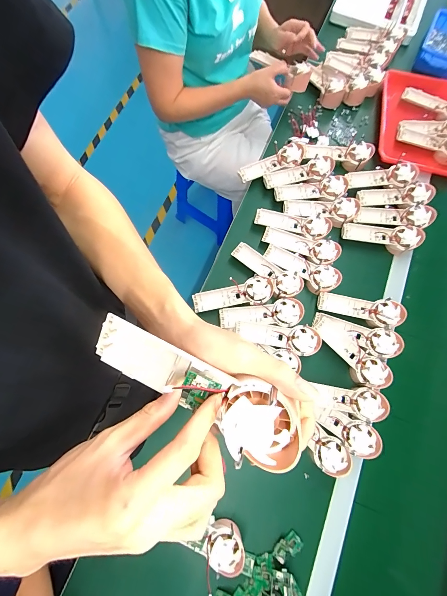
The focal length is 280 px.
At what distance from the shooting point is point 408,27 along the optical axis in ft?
2.915

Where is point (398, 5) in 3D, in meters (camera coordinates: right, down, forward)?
(0.573, -0.958, 0.914)

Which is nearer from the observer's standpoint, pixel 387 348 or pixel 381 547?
pixel 387 348

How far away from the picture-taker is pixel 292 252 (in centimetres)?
65.3

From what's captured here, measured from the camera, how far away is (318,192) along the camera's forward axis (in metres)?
0.709

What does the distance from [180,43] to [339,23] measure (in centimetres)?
63.8

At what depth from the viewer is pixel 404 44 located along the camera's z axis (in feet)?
2.953

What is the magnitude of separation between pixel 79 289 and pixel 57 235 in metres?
0.057

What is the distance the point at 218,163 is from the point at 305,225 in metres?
0.429

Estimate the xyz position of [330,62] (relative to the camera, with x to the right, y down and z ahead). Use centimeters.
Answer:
(32.9, -72.5, 85.8)

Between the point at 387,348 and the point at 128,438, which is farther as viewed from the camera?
the point at 387,348

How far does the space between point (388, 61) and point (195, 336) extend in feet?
3.564

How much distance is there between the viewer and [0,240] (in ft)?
0.612

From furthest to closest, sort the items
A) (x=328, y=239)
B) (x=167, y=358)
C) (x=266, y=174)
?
(x=266, y=174)
(x=328, y=239)
(x=167, y=358)

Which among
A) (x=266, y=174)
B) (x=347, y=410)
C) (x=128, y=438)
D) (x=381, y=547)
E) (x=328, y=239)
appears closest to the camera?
(x=128, y=438)

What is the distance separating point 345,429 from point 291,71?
0.877m

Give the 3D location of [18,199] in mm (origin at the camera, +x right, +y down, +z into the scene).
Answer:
(-142, -69, 194)

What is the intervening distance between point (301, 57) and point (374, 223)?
52.1 centimetres

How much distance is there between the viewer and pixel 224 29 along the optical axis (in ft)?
2.129

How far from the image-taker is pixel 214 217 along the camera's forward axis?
1369mm

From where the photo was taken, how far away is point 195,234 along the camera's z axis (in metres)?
1.530

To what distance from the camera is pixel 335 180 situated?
0.693 meters

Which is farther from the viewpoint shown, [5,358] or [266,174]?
[266,174]
